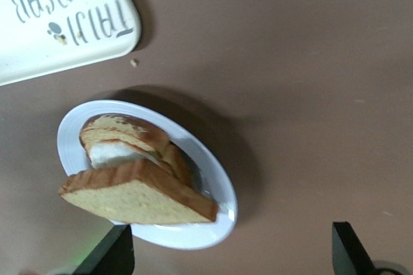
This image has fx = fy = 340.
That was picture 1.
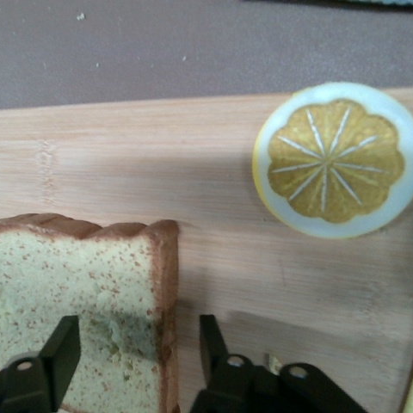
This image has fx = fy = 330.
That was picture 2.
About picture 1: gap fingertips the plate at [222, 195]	7.5 inches
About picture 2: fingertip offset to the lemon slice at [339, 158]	right 3.0 inches / up 3.2 inches / back 1.2 inches
